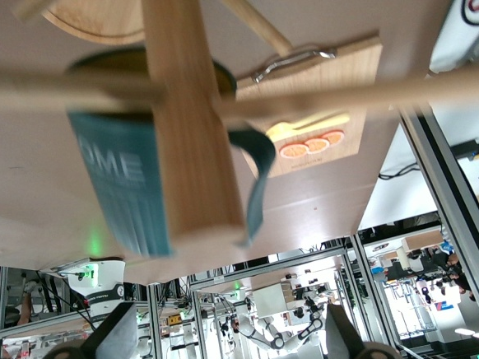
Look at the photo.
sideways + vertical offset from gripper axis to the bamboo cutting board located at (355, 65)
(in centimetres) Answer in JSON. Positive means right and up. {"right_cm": 15.8, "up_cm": 22.9}
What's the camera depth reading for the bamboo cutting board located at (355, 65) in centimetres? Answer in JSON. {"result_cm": 45.0}
